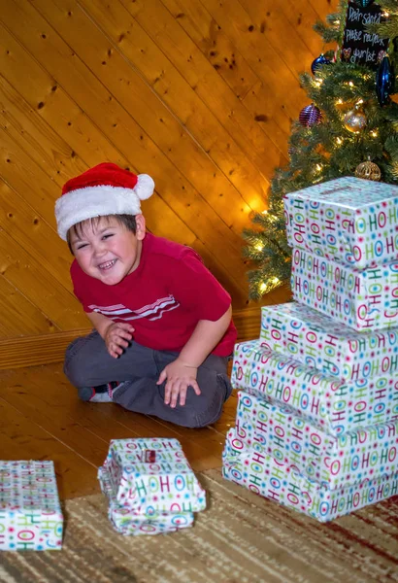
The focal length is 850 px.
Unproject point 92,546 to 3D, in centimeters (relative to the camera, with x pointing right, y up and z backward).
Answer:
(-20, -48, -160)

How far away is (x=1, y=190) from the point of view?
261cm

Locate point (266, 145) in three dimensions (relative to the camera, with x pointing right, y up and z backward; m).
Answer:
(0.24, 0.53, -3.08)

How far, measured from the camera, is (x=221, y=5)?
2.87 meters

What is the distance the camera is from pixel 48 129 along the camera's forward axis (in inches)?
104

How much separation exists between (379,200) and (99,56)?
1307 millimetres

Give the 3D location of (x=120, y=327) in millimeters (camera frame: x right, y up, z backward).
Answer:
(-217, -101, -2357)

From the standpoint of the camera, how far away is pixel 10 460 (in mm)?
2008

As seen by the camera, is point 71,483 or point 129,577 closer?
point 129,577

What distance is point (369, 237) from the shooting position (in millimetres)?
1671

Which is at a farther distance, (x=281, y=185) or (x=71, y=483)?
(x=281, y=185)

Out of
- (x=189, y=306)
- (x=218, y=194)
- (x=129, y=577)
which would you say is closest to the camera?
(x=129, y=577)

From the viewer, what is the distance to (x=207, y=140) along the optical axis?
294cm

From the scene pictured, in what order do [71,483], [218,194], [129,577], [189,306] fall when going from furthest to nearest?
[218,194] > [189,306] > [71,483] > [129,577]

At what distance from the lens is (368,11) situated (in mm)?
2344

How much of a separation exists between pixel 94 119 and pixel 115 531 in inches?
57.6

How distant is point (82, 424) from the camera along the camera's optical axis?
227 centimetres

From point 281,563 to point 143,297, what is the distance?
37.2 inches

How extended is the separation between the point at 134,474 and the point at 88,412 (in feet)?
2.44

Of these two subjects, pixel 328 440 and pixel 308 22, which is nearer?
pixel 328 440

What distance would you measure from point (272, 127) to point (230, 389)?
1129 millimetres

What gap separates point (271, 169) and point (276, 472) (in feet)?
5.09

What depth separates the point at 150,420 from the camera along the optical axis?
7.55 ft
